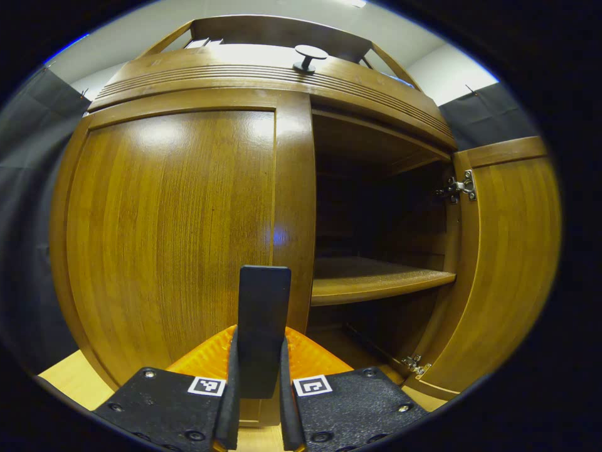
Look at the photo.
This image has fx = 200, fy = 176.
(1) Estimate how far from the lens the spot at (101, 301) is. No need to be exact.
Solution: Approx. 11 cm
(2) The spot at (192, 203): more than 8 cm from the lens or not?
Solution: Yes
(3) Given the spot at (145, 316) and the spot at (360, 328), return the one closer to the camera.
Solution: The spot at (145, 316)
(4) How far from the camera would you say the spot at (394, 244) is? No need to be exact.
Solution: Approx. 43 cm
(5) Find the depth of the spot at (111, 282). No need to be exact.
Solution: Approx. 11 cm
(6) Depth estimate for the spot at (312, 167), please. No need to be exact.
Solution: Approx. 17 cm
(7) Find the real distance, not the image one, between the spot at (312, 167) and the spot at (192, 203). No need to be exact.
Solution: Approx. 11 cm
